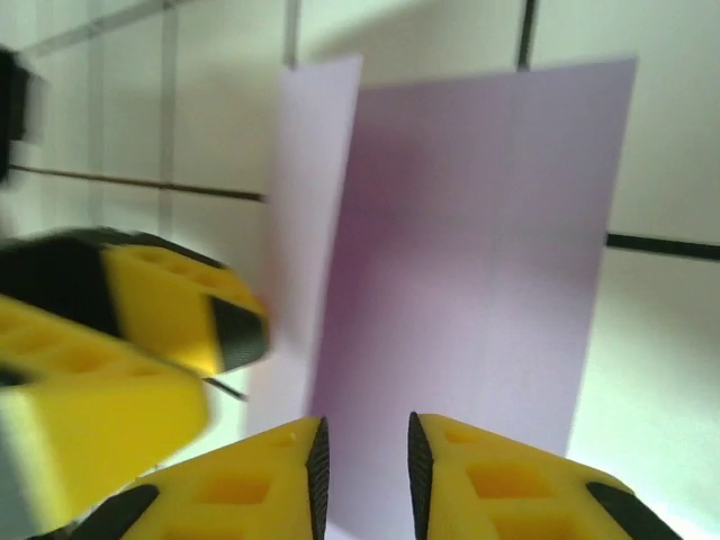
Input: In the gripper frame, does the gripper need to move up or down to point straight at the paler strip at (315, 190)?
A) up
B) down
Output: A) up
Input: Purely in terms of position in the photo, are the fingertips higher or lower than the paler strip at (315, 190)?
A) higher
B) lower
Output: B) lower
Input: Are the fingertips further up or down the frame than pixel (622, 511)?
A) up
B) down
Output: A) up
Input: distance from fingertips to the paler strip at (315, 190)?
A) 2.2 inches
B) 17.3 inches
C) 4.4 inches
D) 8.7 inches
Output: C) 4.4 inches
